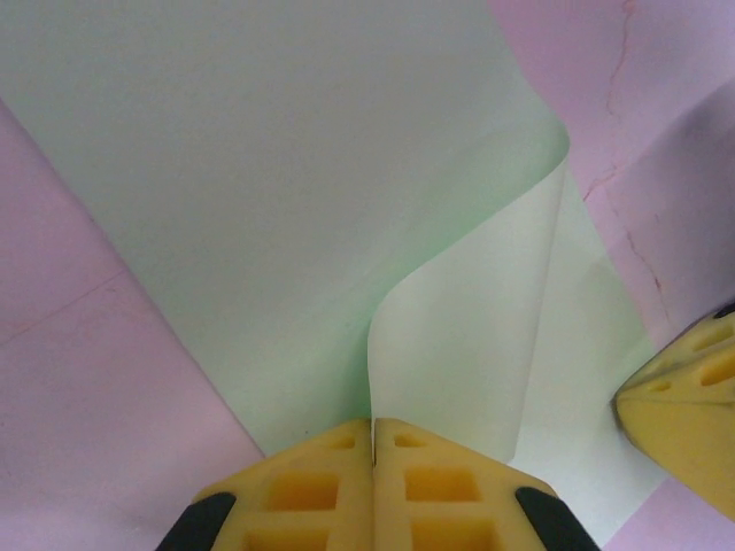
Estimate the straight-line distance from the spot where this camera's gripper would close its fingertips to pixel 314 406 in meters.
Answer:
0.015

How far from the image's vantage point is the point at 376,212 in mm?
100

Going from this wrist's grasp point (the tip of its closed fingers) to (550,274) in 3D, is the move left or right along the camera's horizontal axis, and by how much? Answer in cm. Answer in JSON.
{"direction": "right", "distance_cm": 4.5}

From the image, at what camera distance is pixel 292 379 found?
9.5 cm

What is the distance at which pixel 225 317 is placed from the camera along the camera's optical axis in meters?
0.090

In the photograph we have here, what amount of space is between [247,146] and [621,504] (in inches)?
5.37

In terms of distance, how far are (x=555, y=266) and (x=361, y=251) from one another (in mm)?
53

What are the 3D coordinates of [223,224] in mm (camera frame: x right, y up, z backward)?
(-29, 10, -90)

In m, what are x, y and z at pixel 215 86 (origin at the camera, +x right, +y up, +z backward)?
(-0.030, 0.037, -0.089)

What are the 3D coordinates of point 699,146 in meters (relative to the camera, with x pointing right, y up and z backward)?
(0.098, 0.038, -0.132)

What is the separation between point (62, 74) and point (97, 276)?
3.7cm

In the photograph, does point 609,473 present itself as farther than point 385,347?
Yes

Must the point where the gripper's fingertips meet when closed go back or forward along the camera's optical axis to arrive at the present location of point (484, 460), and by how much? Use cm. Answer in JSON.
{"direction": "back", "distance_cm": 2.1}

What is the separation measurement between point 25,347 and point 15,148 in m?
0.035

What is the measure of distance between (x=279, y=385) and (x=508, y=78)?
0.295ft

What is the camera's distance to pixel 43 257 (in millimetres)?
80

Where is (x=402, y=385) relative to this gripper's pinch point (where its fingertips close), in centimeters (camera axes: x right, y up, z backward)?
(0.6, 1.0, -0.7)

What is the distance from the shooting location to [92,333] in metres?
0.083

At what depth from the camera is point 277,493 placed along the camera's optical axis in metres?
0.069

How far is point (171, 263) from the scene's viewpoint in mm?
87

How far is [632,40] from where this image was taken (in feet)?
0.401

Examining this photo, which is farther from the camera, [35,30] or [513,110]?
[513,110]

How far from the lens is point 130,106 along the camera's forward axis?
8.4 centimetres

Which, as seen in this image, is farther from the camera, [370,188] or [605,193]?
[605,193]

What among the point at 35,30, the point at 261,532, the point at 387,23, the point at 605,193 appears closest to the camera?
the point at 261,532

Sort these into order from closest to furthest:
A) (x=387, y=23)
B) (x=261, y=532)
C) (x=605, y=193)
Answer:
(x=261, y=532)
(x=387, y=23)
(x=605, y=193)
